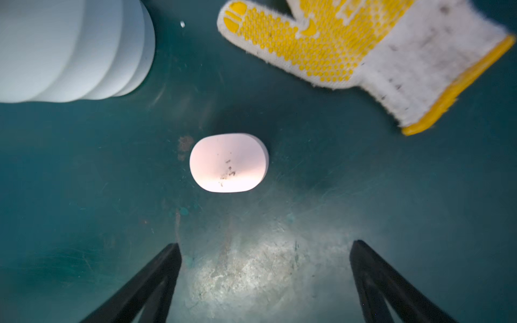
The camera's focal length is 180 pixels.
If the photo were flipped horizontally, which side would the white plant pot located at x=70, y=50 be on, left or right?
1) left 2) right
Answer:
2)
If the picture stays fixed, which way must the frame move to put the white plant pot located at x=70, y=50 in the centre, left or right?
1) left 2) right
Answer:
1)
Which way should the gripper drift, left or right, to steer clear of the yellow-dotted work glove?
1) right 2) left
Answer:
2)
